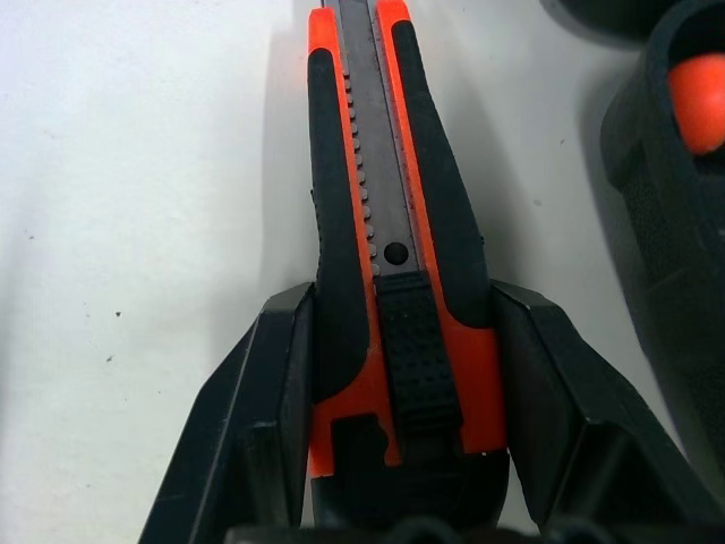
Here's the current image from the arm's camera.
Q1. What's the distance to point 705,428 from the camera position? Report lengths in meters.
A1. Close to 0.084 m.

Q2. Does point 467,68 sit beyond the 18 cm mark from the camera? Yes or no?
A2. no

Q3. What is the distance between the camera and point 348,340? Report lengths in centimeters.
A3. That's 8.5 cm.

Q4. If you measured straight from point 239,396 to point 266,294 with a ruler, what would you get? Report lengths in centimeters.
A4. About 4.5 cm.

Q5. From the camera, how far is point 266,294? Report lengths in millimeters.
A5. Looks like 106 mm.

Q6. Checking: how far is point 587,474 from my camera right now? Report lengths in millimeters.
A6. Its depth is about 63 mm.

